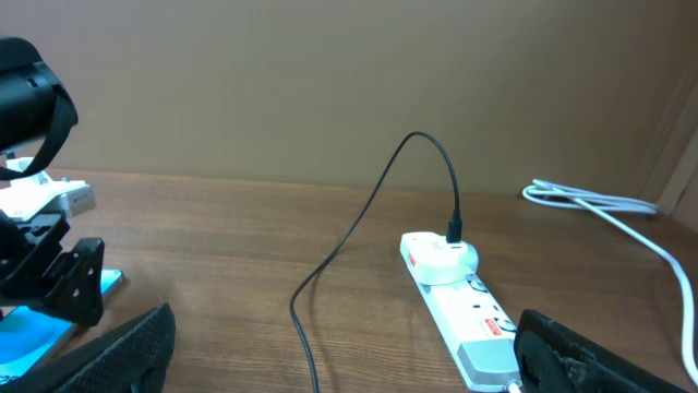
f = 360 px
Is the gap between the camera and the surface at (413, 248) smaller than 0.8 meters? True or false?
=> true
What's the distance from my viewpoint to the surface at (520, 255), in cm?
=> 46.1 centimeters
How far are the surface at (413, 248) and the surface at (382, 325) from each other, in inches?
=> 3.5 inches
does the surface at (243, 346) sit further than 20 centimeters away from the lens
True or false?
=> true
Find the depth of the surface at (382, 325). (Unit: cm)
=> 33.7 centimeters
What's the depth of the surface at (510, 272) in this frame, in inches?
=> 16.8 inches
